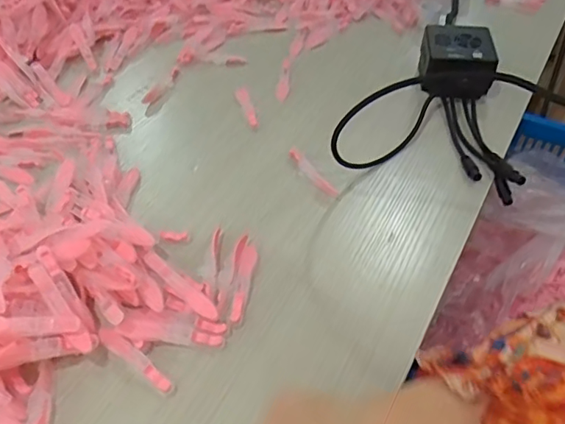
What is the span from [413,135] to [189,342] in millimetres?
320

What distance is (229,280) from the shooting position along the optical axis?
0.419 m

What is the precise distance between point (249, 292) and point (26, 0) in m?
0.496

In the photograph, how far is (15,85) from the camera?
58.9 centimetres

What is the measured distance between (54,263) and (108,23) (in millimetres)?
418

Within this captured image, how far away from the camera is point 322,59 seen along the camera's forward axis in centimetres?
66.5

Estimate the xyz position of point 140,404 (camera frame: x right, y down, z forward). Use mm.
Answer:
(-97, 132, 358)

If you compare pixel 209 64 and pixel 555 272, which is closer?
pixel 209 64

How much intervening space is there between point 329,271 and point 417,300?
74mm

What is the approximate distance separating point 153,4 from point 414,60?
371mm

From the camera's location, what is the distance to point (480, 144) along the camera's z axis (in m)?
0.530

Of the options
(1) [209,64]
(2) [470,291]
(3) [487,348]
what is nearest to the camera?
(3) [487,348]

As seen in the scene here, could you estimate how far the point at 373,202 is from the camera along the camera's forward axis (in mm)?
482

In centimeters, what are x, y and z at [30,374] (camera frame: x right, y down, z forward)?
(-17.7, 11.4, 36.7)

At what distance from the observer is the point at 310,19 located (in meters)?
0.701

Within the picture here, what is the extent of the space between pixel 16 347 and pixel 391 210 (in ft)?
1.045

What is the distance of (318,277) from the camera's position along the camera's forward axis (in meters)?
0.433

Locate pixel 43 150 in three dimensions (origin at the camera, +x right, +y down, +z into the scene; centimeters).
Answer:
(-24.3, -6.2, 53.1)

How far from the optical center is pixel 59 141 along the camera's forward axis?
53.7cm

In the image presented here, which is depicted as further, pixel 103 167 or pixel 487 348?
pixel 103 167

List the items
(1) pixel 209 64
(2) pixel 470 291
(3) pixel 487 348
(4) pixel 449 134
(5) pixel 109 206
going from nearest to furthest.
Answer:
(3) pixel 487 348, (5) pixel 109 206, (4) pixel 449 134, (1) pixel 209 64, (2) pixel 470 291

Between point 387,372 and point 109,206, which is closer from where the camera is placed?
point 387,372

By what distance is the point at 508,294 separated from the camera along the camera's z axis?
0.891 meters
